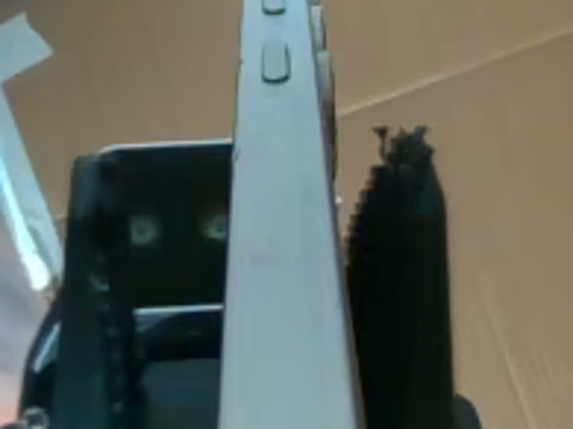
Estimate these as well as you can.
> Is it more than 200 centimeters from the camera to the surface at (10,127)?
no
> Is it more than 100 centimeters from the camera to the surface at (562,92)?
no
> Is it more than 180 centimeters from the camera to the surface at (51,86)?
no
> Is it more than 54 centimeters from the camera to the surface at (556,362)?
yes
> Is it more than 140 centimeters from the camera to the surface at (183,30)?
no
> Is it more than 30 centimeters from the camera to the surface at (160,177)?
no
